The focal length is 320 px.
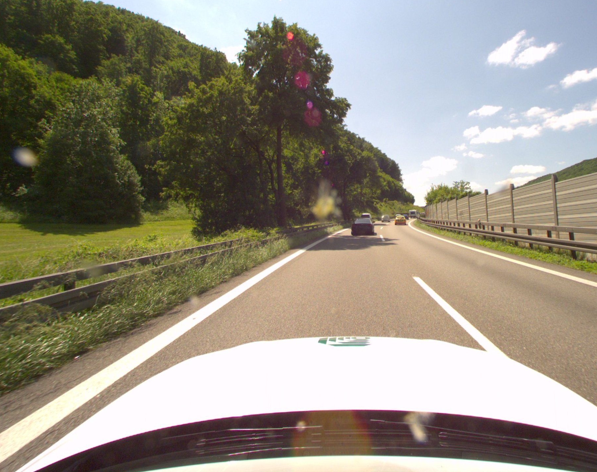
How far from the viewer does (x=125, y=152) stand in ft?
171

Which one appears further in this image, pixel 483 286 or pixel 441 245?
pixel 441 245

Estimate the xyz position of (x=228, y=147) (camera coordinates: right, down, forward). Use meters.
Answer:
(-5.01, -6.50, 24.23)

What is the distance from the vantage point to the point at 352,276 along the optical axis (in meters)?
8.10

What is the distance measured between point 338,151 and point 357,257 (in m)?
35.7

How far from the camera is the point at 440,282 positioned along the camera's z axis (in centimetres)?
721

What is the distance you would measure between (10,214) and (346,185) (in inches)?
1941

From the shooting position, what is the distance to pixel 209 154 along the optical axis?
889 inches

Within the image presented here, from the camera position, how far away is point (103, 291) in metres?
4.56

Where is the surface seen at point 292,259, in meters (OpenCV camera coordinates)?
(-0.15, 0.83, 11.73)

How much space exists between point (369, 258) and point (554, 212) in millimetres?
9071

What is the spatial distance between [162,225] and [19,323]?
43.1 meters

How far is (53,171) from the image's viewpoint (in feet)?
120

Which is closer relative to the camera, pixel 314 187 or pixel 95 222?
pixel 95 222

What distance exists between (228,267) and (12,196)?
49.4m

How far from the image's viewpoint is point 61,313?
3977 millimetres

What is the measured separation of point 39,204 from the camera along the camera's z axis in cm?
3805

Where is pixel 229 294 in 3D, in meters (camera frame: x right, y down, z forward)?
(-1.30, 1.13, 6.64)

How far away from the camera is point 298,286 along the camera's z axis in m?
7.19

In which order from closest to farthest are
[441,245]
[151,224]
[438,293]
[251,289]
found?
[438,293]
[251,289]
[441,245]
[151,224]

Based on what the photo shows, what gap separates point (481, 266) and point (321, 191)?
40.1m

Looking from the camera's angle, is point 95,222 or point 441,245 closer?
point 441,245

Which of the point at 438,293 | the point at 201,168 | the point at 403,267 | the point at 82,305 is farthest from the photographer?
the point at 201,168
